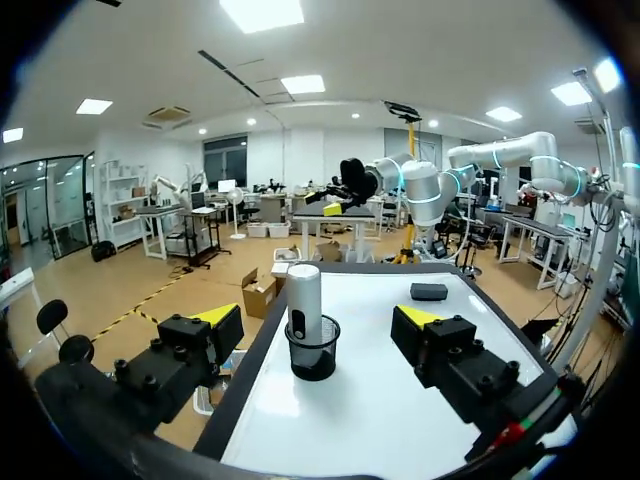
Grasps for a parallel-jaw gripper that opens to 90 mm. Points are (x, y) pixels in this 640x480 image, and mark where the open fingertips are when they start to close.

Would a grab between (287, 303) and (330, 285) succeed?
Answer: Yes

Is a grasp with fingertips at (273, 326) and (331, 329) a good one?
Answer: No

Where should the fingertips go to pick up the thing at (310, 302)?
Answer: [[278, 292], [328, 292]]

